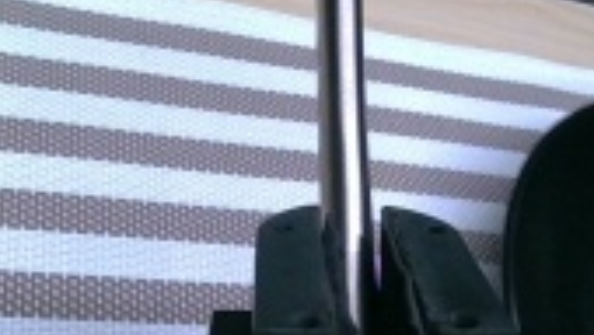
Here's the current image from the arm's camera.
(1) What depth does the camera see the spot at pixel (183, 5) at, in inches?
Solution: Approximately 9.4 inches.
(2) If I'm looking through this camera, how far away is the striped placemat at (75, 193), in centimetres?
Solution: It's about 18.0 centimetres away.
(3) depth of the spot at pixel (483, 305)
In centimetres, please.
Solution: It's about 8.2 centimetres away.
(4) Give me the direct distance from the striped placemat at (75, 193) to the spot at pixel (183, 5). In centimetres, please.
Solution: Best guess: 8.2 centimetres.
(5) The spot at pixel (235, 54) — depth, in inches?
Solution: The camera is 9.1 inches from the spot at pixel (235, 54).
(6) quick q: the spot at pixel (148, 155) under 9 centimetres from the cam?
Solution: Nope.
